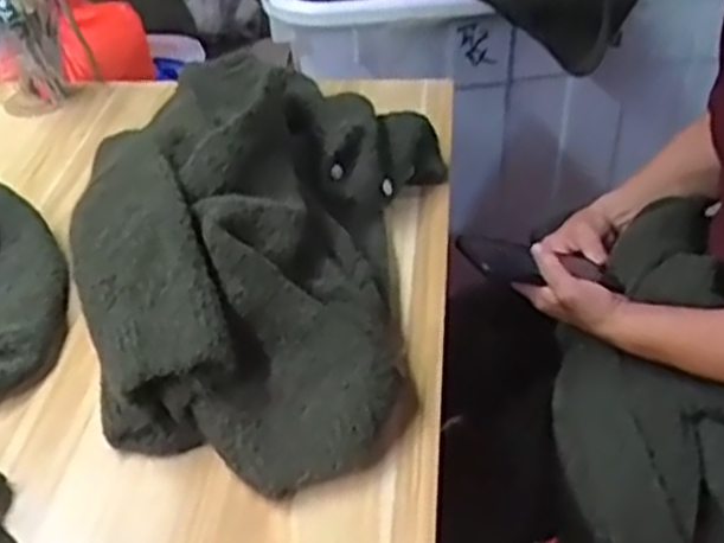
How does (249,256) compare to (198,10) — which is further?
(198,10)

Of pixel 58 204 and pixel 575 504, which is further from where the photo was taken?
pixel 58 204

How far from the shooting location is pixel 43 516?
589 mm

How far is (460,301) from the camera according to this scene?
32.82 inches

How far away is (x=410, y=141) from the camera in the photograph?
814 mm

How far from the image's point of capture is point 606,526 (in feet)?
2.52

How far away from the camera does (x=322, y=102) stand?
817mm

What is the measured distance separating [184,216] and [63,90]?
450 mm

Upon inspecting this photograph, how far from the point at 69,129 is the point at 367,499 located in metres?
0.60

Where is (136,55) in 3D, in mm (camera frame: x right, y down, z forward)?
(-294, -282, 1180)

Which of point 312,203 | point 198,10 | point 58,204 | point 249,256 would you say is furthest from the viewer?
point 198,10

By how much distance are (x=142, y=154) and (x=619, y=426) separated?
452 millimetres

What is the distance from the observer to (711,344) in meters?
0.74

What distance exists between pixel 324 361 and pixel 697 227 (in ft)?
1.55

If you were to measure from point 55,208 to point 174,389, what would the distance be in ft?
1.06

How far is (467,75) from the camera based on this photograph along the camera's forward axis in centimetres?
111.9

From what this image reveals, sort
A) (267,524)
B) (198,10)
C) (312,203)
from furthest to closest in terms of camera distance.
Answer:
(198,10) > (312,203) > (267,524)

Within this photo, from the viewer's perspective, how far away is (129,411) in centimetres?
63.1

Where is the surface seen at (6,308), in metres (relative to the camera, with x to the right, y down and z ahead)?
(-0.284, 0.030, 0.719)

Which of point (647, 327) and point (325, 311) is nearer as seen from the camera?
point (325, 311)

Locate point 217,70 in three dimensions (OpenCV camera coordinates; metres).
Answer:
(-0.133, -0.185, 0.837)

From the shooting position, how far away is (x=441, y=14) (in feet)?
3.33

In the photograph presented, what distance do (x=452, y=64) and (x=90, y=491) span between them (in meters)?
0.70
